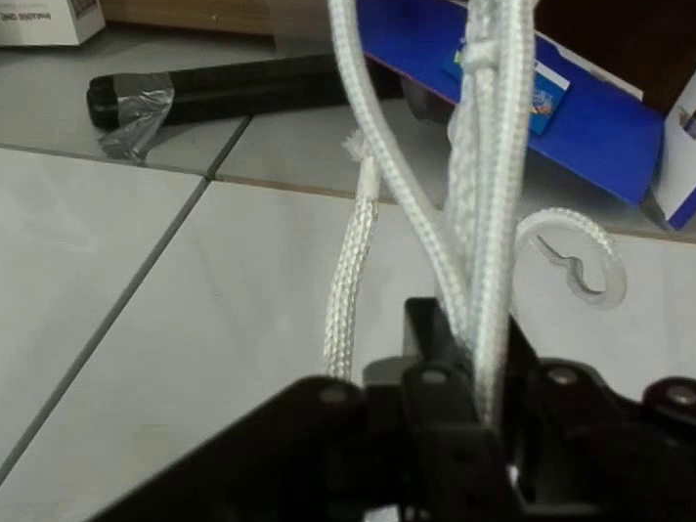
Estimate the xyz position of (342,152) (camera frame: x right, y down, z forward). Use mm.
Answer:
(-5, -88, 578)

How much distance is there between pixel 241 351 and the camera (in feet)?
1.305

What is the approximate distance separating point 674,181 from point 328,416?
451 millimetres

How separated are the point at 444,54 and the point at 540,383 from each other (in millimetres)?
389

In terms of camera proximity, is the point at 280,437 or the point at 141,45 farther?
the point at 141,45

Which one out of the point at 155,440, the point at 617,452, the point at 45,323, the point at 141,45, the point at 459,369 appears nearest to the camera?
the point at 617,452

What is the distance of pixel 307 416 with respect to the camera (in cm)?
11.4

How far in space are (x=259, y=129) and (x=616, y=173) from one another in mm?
288

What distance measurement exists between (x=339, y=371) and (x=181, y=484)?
0.296 feet

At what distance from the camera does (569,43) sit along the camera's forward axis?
0.561m

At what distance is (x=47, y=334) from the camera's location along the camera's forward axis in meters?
0.403

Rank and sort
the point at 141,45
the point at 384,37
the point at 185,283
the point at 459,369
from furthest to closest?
the point at 141,45
the point at 384,37
the point at 185,283
the point at 459,369

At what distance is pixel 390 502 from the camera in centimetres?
12.6

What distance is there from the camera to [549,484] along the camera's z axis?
12.3 cm

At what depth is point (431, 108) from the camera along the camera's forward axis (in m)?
0.638

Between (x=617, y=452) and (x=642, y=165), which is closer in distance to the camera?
(x=617, y=452)

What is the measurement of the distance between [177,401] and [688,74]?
41.7 cm

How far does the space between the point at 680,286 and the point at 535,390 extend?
1.192 feet

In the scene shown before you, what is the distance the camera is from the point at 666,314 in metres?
0.427

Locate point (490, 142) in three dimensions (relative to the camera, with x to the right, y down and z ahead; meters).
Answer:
(0.030, -0.025, 0.152)

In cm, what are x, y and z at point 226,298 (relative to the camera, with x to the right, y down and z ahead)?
(-7.4, 2.3, 43.2)

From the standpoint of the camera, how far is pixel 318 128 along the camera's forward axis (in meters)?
0.611

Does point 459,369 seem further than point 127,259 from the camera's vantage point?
No
